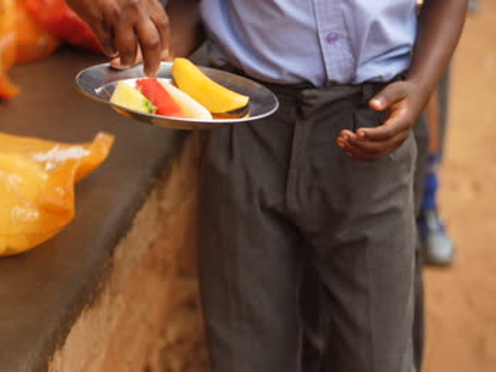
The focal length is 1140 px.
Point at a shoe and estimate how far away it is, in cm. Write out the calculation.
Location: (436, 240)
Edges: (426, 210), (444, 265)
Apparent size = √((444 - 426)² + (265 - 210)²) = 58 px
Actual size ≈ 12.7 cm
Distance from the camera = focal length · actual size / apparent size = 1140 · 12.7 / 58 = 249.6 cm
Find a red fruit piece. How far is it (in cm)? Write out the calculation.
Location: (159, 97)
Edges: (141, 79), (182, 116)
Apparent size = √((182 - 141)² + (116 - 79)²) = 55 px
Actual size ≈ 6.2 cm
Distance from the camera = focal length · actual size / apparent size = 1140 · 6.2 / 55 = 128.5 cm
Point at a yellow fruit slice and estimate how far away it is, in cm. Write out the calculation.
Location: (206, 88)
Edges: (172, 66), (240, 107)
Apparent size = √((240 - 172)² + (107 - 66)²) = 79 px
Actual size ≈ 9.1 cm
Distance from the camera = focal length · actual size / apparent size = 1140 · 9.1 / 79 = 131.3 cm
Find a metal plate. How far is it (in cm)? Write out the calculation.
Location: (110, 76)
Edges: (76, 83), (278, 106)
Apparent size = √((278 - 76)² + (106 - 83)²) = 203 px
Actual size ≈ 23.4 cm
Distance from the camera = focal length · actual size / apparent size = 1140 · 23.4 / 203 = 131.4 cm
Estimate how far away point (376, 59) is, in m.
1.335
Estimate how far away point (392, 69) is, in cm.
134.4
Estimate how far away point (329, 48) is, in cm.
132.4
